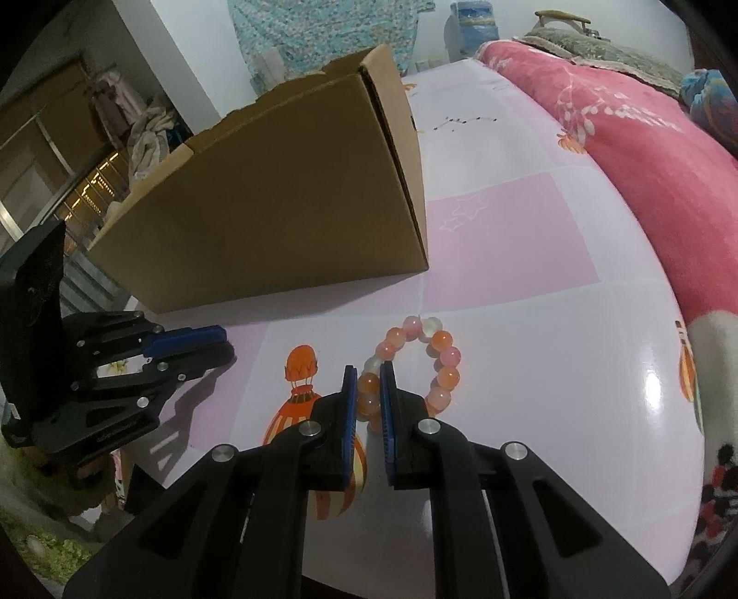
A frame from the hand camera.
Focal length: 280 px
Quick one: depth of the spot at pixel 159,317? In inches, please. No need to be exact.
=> around 10 inches
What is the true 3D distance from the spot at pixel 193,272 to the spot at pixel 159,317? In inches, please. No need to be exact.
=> around 5 inches
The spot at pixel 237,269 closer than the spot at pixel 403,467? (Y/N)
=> N
